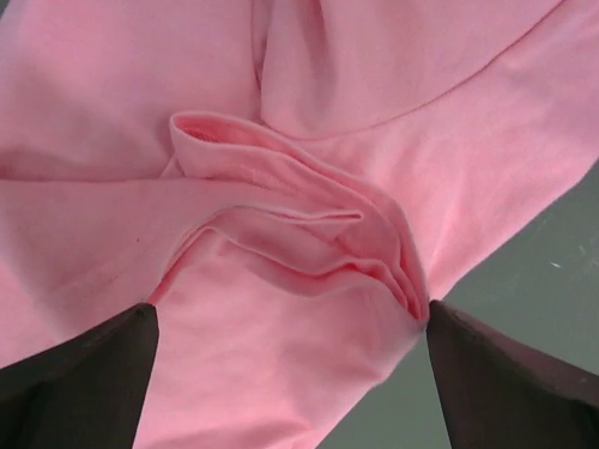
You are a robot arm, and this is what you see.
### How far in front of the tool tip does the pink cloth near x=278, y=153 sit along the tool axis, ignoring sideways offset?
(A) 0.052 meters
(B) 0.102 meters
A

